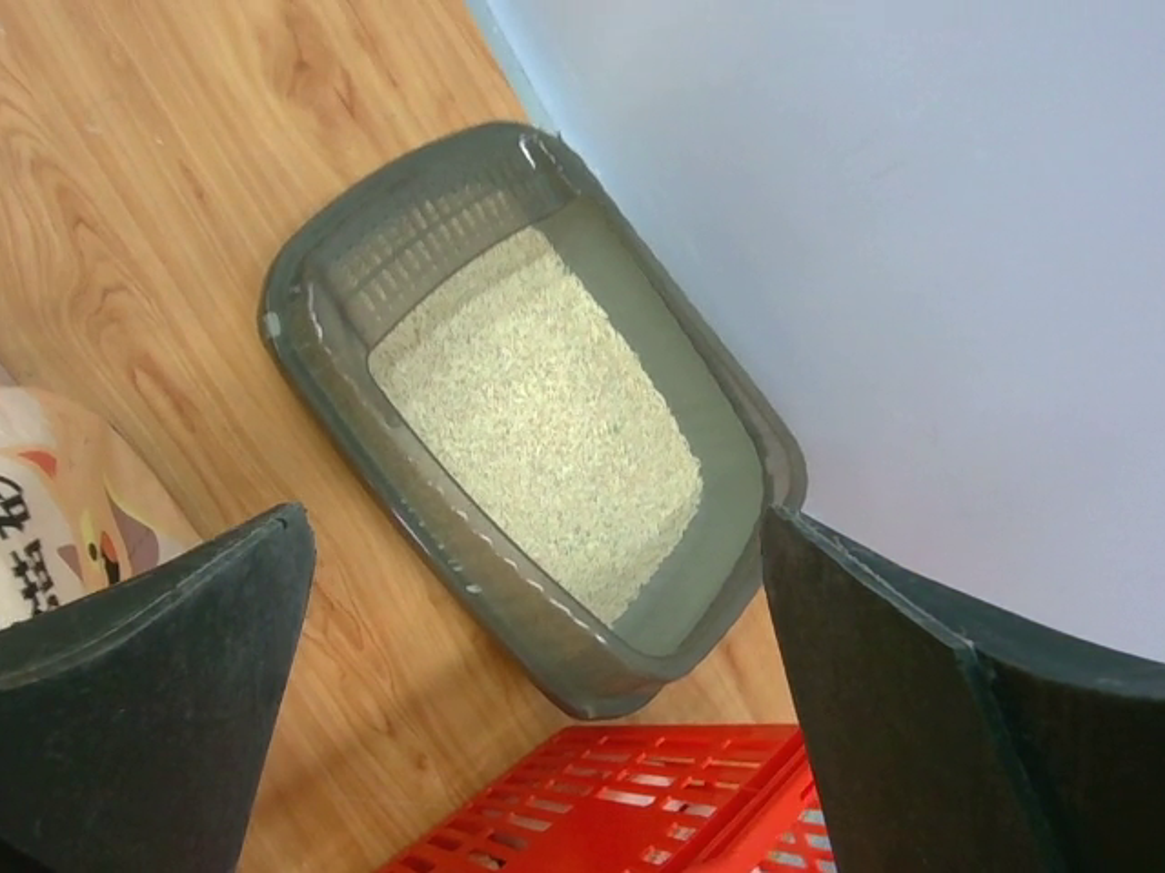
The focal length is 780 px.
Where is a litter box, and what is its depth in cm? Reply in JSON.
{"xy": [499, 180], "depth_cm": 49.3}
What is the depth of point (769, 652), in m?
0.651
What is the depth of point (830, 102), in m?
0.476
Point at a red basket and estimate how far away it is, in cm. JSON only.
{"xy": [632, 799], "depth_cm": 38.3}
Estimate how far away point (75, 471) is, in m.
0.303
